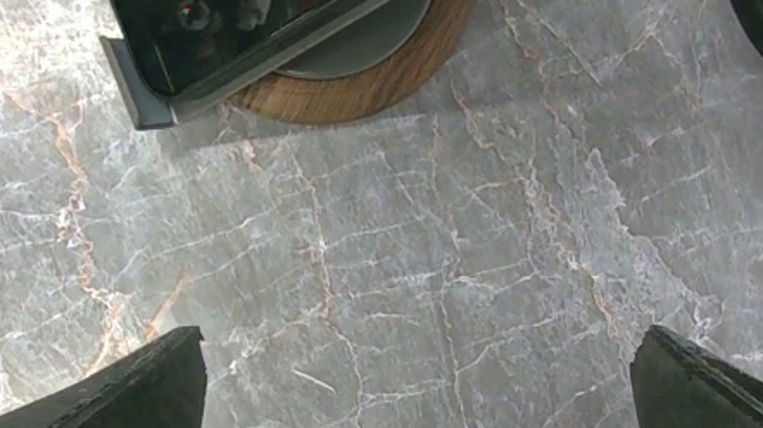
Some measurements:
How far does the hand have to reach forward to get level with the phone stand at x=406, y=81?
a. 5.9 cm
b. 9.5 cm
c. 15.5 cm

b

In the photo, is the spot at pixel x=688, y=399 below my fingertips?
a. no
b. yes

b

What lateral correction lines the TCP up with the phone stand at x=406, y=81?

left by 0.4 cm

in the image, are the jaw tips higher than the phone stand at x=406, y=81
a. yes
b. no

b

